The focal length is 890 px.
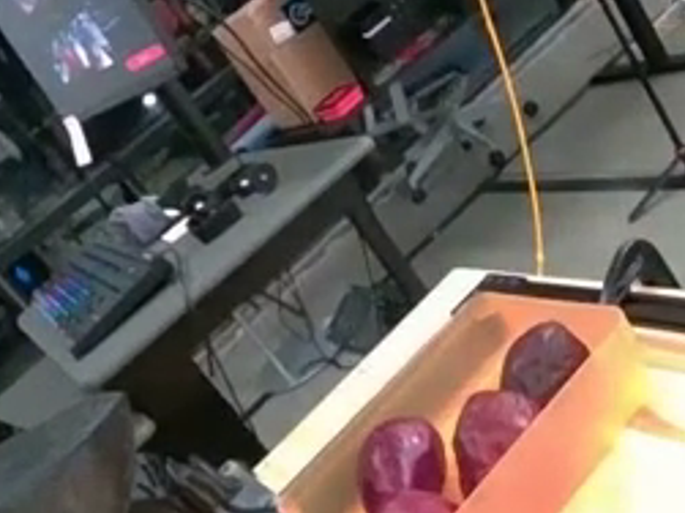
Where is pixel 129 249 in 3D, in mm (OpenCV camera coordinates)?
(-300, -9, 1261)

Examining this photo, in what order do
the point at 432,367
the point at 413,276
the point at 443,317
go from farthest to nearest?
the point at 413,276
the point at 443,317
the point at 432,367

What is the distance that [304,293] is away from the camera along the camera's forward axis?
3.623 meters

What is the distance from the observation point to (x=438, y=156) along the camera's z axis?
3589mm

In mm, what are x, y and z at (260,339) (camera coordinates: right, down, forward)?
(-322, 331, 3513)

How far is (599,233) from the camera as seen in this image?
2.807 meters

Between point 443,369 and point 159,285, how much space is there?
1.531 ft

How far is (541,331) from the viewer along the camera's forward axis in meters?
0.667

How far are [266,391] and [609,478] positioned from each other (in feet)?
8.598

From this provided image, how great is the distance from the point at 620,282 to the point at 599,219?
2.245 metres

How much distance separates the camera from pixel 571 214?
3.015 metres

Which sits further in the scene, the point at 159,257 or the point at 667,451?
the point at 159,257

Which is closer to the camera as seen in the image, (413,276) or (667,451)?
(667,451)

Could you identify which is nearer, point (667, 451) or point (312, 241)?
point (667, 451)

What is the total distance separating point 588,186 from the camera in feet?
10.229

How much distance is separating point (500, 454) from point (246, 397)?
8.793 feet

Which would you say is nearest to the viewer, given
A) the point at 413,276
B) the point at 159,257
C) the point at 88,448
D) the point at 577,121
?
the point at 88,448

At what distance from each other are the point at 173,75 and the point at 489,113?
280.4cm

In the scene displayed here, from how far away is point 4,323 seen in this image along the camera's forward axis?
11.180 ft

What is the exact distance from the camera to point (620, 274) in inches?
28.47

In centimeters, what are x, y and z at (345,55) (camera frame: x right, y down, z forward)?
(1.0, -58.6, 260.9)

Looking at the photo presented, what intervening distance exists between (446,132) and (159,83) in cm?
257.8

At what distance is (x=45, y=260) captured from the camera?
3.444 metres
